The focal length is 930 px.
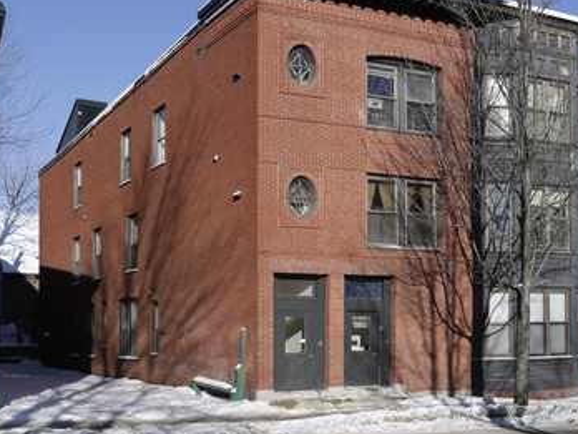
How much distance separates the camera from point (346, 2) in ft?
79.8

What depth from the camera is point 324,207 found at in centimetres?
2385

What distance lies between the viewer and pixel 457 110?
25074 millimetres

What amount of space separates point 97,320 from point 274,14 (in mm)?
17529

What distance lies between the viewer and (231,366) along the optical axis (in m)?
23.8

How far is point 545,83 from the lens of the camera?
24.0 m

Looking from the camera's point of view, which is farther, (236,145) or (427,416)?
(236,145)

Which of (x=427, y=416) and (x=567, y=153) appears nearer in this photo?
(x=427, y=416)

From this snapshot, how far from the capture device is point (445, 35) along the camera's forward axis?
25603 mm

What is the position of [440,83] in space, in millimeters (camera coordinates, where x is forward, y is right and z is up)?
(25487, 4209, 3683)

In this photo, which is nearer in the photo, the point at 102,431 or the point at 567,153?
the point at 102,431

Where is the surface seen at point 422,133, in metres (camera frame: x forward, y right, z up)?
(25.09, 3.63, 2.26)

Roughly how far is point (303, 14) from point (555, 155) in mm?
7445

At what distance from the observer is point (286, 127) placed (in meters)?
23.4

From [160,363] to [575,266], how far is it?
1281 centimetres

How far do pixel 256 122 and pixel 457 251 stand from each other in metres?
6.71

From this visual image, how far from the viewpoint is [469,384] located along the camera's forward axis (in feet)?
83.2

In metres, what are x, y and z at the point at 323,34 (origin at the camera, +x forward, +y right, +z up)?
(24.01, 0.88, 4.74)

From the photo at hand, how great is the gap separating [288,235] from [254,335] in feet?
8.44

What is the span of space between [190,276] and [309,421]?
932 cm

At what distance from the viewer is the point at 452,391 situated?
2504 centimetres
